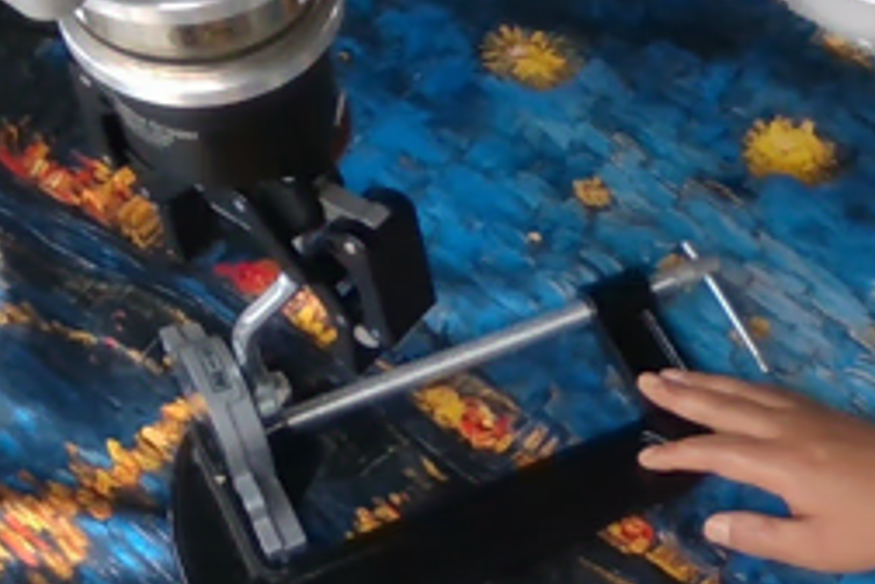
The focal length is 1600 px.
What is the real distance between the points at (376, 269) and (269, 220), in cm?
4.6
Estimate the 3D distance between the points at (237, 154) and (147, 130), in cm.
2.9
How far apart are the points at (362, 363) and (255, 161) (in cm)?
11.9
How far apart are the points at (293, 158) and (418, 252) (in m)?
0.057
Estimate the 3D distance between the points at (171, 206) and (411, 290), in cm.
11.4
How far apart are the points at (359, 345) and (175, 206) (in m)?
0.094
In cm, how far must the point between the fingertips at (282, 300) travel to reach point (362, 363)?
5.0
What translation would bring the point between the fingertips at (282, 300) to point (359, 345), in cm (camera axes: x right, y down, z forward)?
3.5, 2.0, -3.5
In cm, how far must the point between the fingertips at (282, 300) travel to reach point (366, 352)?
5.5
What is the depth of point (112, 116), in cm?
59.2
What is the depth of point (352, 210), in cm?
54.1
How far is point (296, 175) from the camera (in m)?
0.537
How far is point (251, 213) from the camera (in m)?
0.556
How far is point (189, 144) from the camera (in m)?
0.510
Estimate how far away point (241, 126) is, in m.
0.506
